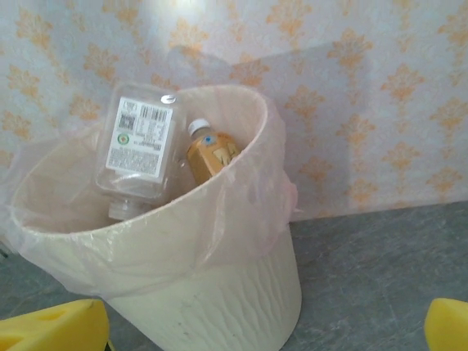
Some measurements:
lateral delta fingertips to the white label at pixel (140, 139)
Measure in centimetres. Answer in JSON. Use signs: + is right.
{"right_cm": -14.6}
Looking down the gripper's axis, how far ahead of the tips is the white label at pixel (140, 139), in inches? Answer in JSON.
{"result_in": 11.6}
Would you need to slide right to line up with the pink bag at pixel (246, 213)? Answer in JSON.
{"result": false}
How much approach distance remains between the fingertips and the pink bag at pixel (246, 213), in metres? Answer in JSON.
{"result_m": 0.158}
